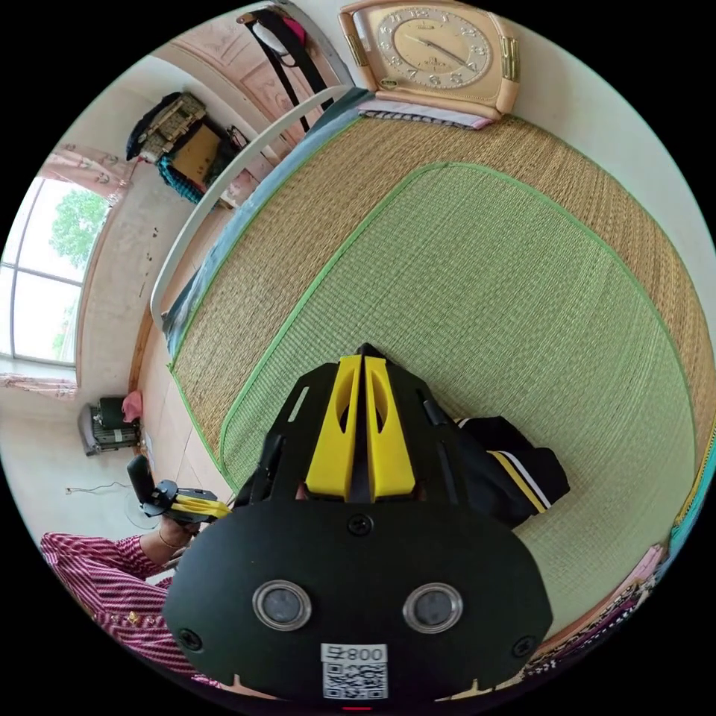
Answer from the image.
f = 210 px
depth of the surface at [375, 175]
Report lengths in cm. The camera sees the surface at [375, 175] at a depth of 32.0 cm.
The surface at [511, 358] — depth? Report lengths in cm. Measured from the camera, the surface at [511, 358] is 23.8 cm away.
From this vantage point, how far off is the surface at [497, 354]? Report lengths in cm. From where the picture was taken, the surface at [497, 354] is about 24.5 cm away.
If I drew a straight line from the surface at [511, 358] to the surface at [433, 271], how long would it be? Report lengths in cm. The vector from the surface at [511, 358] to the surface at [433, 271] has a length of 16.2 cm.
